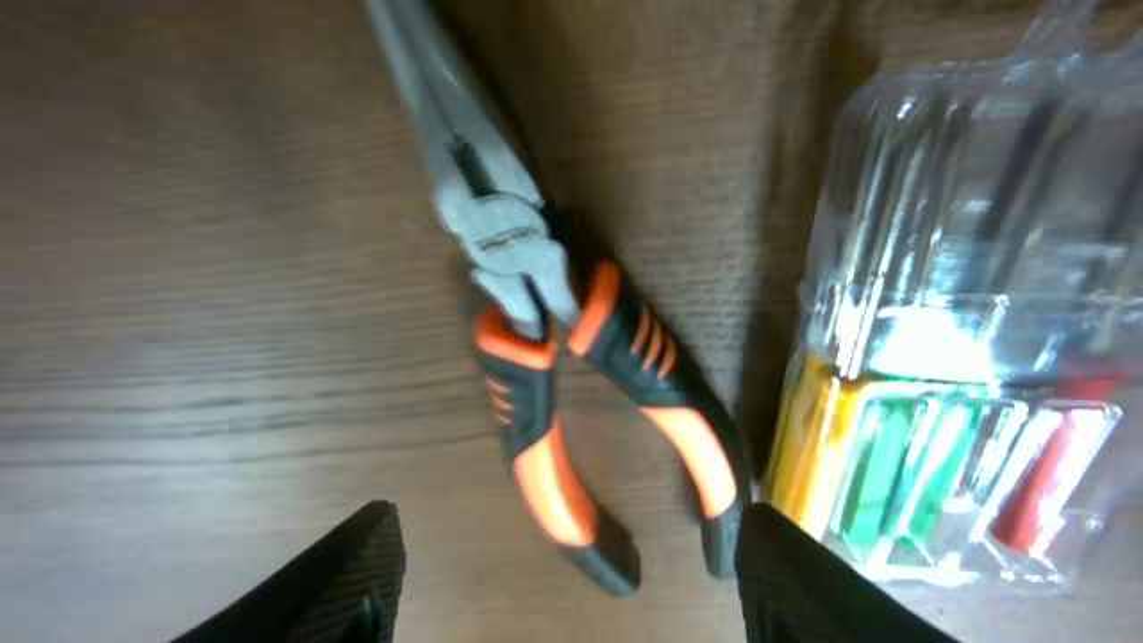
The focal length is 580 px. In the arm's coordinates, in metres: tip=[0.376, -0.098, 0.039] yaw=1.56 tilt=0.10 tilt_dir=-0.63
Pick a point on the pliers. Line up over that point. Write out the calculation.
Pliers: at (490, 202)
Spot straight below the gripper: (579, 365)
Offset right in the picture ≈ -0.016 m
Offset up in the picture ≈ 0.044 m
Picture right, in the arm's axes = (cos(yaw), sin(yaw)) = (cos(1.56), sin(1.56)) = (0.011, 1.000)
Picture up, in the arm's axes = (-sin(yaw), cos(yaw)) = (-1.000, 0.011)
Move = offset right · picture right + offset up · picture up = -0.016 · (0.011, 1.000) + 0.044 · (-1.000, 0.011) = (-0.044, -0.016) m
New position = tip + move = (0.376, -0.098) + (-0.044, -0.016) = (0.332, -0.114) m
Distance to move = √((-0.044)² + (-0.016)²) = 0.047 m
Lined up before the move (within 0.02 m)? 0.047 ≥ 0.02, so no
